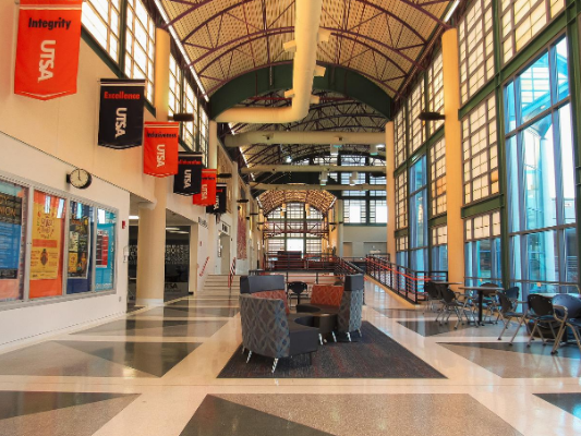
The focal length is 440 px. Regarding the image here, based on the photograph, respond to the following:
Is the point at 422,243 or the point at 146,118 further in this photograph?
the point at 422,243

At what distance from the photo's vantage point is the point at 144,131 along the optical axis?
1066 centimetres

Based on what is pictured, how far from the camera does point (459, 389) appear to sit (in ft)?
12.9

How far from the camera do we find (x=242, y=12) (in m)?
13.9

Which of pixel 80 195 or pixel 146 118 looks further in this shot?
pixel 146 118

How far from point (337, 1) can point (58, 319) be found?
11.9 m

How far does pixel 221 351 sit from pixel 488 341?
3.87m

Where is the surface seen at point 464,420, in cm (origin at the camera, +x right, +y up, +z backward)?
(126, -146, -317)

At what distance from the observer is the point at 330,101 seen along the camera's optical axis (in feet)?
67.1

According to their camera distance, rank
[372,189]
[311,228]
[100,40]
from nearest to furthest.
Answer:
[100,40] < [372,189] < [311,228]

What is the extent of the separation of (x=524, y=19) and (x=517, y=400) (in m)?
8.45

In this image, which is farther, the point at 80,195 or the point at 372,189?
the point at 372,189

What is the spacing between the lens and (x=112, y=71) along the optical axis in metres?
9.35

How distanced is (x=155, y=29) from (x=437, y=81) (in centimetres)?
882

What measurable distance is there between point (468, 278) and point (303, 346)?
317 inches

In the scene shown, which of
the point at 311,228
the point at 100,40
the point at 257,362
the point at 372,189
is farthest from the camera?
the point at 311,228

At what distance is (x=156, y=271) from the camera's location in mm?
11964

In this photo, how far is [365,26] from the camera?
14998mm

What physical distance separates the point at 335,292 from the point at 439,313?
10.4ft

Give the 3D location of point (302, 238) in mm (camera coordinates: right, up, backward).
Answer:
(1325, -2199, -48295)

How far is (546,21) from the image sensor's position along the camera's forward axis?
27.0 ft

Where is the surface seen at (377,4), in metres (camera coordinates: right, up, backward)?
(2.68, 6.54, -13.53)

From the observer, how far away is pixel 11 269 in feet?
19.7
